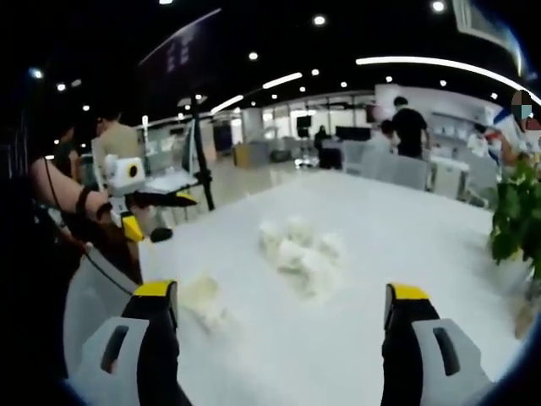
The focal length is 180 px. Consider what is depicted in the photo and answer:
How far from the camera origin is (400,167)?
88.6 centimetres

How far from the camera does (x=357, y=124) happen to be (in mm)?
4577

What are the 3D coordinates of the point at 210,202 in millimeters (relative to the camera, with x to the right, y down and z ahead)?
(-354, -22, 863)

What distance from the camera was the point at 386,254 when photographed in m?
0.39

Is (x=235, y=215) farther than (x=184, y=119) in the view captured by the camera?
No

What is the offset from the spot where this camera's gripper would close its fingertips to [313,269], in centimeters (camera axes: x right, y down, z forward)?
(4.2, 4.7, 15.1)

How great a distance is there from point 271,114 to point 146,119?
414.3cm

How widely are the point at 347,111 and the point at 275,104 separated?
2.30 metres

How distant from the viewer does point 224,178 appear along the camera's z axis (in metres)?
4.69

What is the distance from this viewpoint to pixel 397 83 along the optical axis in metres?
3.11

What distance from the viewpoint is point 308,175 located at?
3.756 ft

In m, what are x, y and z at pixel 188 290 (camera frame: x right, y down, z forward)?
(-0.151, 0.137, 0.242)

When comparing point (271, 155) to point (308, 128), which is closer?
point (308, 128)

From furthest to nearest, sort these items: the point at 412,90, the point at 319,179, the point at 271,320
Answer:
1. the point at 412,90
2. the point at 319,179
3. the point at 271,320

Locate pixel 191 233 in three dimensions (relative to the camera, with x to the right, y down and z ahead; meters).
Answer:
(-0.311, 0.091, 0.567)

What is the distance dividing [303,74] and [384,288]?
472.4 centimetres

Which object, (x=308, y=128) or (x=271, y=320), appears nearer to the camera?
(x=271, y=320)

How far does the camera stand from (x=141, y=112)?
358.2 cm

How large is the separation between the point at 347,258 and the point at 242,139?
18.154 ft

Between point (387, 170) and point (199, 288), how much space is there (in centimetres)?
112.0

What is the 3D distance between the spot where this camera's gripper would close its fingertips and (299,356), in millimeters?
182

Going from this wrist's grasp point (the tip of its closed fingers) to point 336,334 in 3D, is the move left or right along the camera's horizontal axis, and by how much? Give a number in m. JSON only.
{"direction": "right", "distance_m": 0.078}

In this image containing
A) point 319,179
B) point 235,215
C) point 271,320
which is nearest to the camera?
point 271,320

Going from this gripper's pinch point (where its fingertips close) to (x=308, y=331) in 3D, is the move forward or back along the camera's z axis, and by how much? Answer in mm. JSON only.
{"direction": "forward", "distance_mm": 110}

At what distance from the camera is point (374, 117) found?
2.41 metres

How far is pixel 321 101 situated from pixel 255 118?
2.15m

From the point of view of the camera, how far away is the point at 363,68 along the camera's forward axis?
3211 mm
